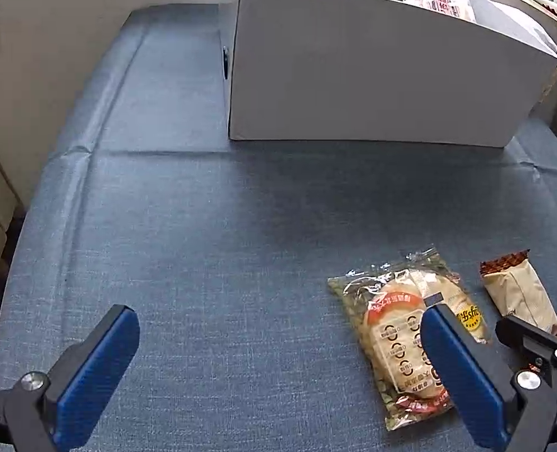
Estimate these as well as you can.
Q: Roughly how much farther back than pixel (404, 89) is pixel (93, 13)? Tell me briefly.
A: By about 5.9 inches.
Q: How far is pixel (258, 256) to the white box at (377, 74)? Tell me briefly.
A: Roughly 5.7 inches in a straight line.
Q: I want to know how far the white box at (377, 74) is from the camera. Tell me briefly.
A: Roughly 8.2 inches from the viewpoint.
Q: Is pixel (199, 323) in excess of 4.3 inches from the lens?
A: yes
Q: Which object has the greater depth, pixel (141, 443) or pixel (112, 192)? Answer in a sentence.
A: It would be pixel (112, 192).
